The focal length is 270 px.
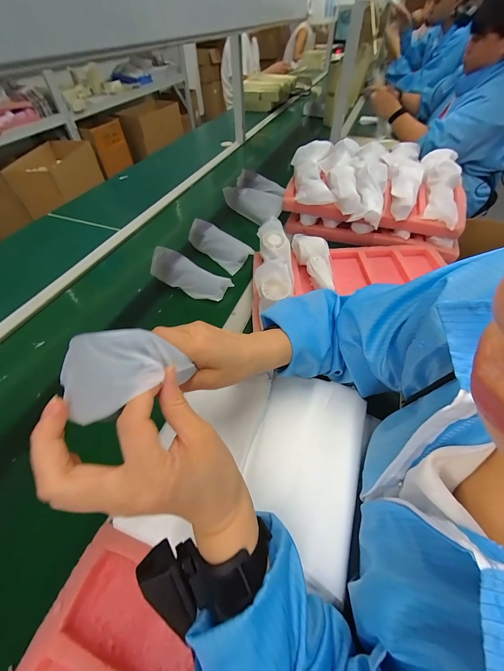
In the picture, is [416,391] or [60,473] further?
[416,391]

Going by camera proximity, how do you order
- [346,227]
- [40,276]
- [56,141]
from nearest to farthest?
[346,227]
[40,276]
[56,141]

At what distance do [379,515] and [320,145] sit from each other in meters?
0.871

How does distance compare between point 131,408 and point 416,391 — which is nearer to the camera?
point 131,408

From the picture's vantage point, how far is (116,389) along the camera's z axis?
6.65 inches

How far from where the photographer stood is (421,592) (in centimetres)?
17.6

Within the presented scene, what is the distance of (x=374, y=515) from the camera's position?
266 millimetres

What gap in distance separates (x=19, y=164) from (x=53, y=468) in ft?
7.681

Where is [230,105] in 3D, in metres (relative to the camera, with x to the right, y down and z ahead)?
(-0.153, -1.656, 1.864)

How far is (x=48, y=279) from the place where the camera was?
2.571ft

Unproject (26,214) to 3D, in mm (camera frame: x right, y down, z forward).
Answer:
(-1484, -803, 1727)

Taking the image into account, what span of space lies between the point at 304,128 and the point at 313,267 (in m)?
1.106

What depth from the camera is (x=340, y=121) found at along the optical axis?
112.8cm

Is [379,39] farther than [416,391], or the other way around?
[379,39]

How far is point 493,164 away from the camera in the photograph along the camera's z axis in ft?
3.329

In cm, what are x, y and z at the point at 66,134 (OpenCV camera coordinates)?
(-123.7, -134.5, 173.1)

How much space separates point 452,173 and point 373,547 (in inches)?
29.72

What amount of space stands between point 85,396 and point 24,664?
0.286m

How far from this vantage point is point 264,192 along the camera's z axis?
815mm

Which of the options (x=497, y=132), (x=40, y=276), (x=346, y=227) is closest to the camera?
(x=346, y=227)

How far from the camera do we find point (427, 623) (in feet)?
0.550

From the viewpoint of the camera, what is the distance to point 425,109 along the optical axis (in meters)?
1.101

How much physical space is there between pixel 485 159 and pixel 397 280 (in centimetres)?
89.7
